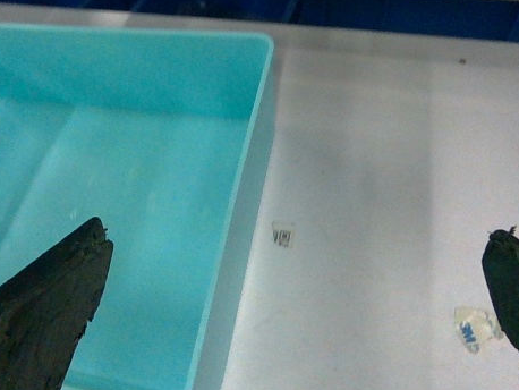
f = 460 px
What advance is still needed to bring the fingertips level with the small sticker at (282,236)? 19 centimetres
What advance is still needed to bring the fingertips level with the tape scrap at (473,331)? 12 centimetres
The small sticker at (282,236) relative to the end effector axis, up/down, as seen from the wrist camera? down 17 centimetres
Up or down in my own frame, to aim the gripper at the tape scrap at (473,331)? down
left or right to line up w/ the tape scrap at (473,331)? right
